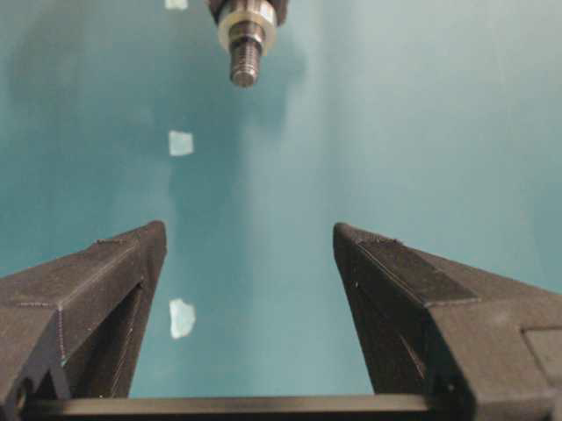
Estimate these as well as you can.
### How far does the spot at column 371, row 189 lie from the point of view of this shot?
[1] 0.14 m
[2] 0.29 m
[3] 0.62 m
2

### How far does the spot at column 198, row 210 lie from the point of view of this shot?
[1] 0.29 m
[2] 0.50 m
1

### How far does the spot at column 222, row 60 lie from the point of view of this shot?
[1] 0.31 m
[2] 0.45 m
[3] 0.65 m
1

### How far does the spot at column 454, row 225 lie from the point of view of this shot?
[1] 0.63 m
[2] 0.29 m
2

### How far does the spot at column 274, row 156 lie from the point of view of this shot?
[1] 0.30 m
[2] 0.51 m
1

### How far does the spot at column 48, row 246 lie from the point of view of this shot?
[1] 1.19 m
[2] 0.45 m
[3] 0.73 m
[4] 0.28 m
4

